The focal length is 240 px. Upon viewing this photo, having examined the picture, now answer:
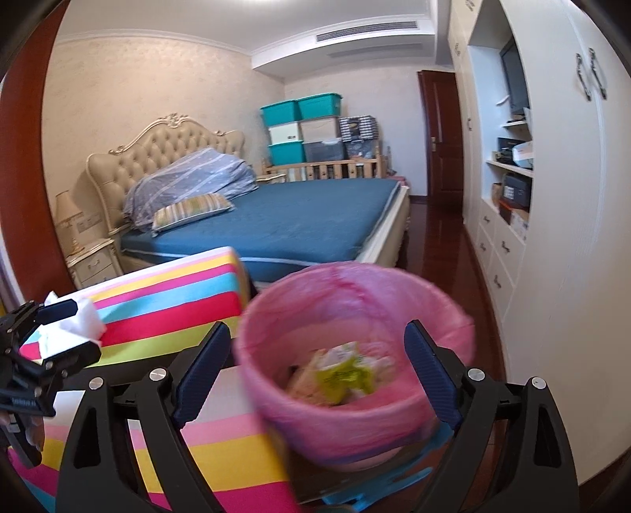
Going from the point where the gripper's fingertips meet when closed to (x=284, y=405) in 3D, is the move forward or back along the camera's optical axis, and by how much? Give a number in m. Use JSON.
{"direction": "forward", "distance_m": 0.023}

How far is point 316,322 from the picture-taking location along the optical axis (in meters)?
0.35

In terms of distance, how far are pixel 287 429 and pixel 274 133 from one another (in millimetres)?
3741

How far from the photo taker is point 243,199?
1.83 m

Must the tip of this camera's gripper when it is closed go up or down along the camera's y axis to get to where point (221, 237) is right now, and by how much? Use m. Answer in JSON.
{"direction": "up", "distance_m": 0.139}

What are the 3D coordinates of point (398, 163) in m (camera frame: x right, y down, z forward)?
(1.282, -1.547, 3.519)

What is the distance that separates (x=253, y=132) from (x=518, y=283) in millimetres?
3543

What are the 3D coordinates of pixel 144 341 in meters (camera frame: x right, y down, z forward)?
(-0.237, 0.110, 0.255)

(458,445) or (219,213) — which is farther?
(219,213)

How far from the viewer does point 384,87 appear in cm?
300.1

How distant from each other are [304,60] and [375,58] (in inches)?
44.05

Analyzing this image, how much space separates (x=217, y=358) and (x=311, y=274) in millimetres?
241

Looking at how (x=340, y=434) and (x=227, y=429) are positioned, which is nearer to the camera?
(x=340, y=434)

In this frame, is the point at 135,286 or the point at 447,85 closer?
the point at 135,286

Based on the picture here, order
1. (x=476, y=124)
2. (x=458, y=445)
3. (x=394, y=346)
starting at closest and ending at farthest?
(x=458, y=445), (x=394, y=346), (x=476, y=124)

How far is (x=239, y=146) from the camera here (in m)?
2.77

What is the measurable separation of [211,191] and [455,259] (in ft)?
7.03

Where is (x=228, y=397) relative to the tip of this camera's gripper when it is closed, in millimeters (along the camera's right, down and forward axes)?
(-84, 90, 59)

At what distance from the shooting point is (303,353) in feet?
1.08

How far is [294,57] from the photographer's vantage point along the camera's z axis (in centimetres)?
265.3

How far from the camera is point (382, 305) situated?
331mm

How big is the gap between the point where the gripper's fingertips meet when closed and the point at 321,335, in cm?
24.0

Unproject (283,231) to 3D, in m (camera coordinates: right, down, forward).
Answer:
(-0.140, -0.119, 0.971)

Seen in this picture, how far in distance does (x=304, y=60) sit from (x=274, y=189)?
2.60 meters

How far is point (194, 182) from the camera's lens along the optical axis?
175.0 centimetres

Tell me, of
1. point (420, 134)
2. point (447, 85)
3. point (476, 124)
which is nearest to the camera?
point (476, 124)

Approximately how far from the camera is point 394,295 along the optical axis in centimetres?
31.5
